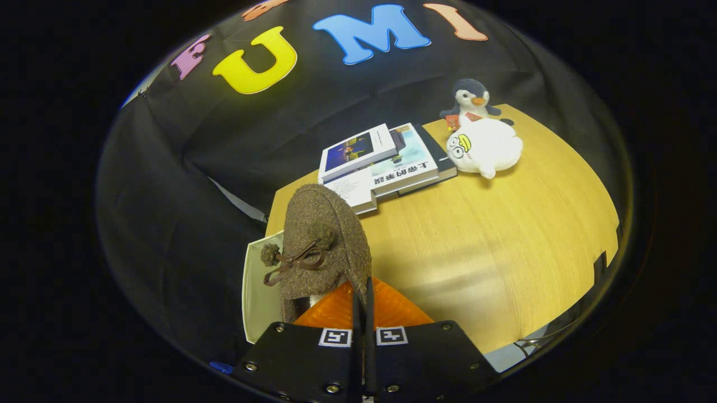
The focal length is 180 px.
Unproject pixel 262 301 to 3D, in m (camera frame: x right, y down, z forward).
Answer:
(-0.213, 0.223, 0.295)

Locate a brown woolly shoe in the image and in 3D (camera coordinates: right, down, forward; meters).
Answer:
[325,245], at (-0.032, 0.036, 0.147)

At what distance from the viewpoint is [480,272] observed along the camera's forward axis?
0.922ft

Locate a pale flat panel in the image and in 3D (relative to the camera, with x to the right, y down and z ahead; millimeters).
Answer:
[259, 290], at (-220, 198, 304)

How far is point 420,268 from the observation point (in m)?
0.341

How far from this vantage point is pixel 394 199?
461mm

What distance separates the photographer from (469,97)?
1.046 feet

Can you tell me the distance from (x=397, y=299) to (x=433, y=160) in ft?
1.219

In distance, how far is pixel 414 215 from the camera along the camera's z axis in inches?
16.28

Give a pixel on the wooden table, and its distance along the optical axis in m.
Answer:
[493, 240], 0.300 m

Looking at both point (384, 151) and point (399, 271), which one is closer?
point (399, 271)

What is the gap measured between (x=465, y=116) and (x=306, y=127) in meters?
0.580

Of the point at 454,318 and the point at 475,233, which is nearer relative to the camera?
the point at 454,318

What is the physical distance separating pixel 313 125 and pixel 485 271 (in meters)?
0.770

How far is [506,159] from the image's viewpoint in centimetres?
30.7

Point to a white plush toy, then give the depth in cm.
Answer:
[484, 146], 32.0 cm

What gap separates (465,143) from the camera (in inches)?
13.91

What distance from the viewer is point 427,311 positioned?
287 mm

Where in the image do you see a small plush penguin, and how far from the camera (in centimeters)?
(470, 99), 32.4 centimeters

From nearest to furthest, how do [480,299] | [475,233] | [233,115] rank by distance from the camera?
[480,299], [475,233], [233,115]

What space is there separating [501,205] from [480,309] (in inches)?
10.05

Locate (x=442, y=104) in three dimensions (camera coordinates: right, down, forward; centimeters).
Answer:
(32.1, -48.4, 58.5)
